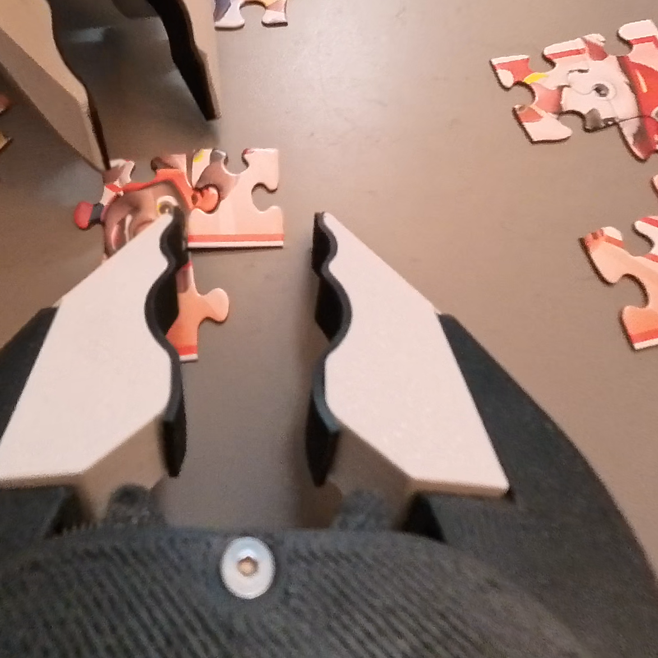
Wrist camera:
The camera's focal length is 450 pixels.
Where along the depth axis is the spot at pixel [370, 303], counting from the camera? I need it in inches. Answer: about 3.8 in
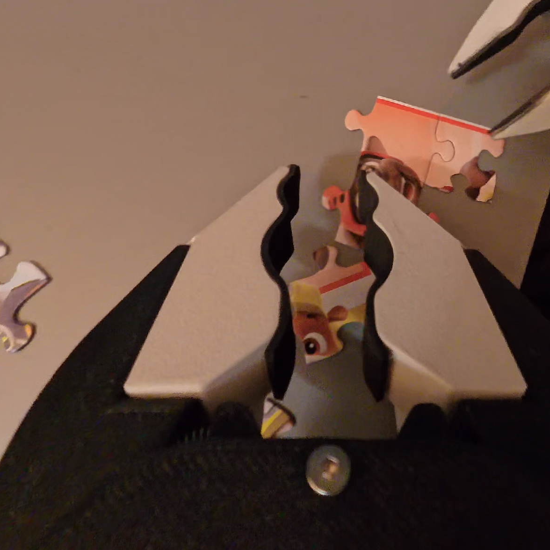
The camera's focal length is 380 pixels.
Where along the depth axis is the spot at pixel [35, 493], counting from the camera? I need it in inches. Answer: about 2.5 in
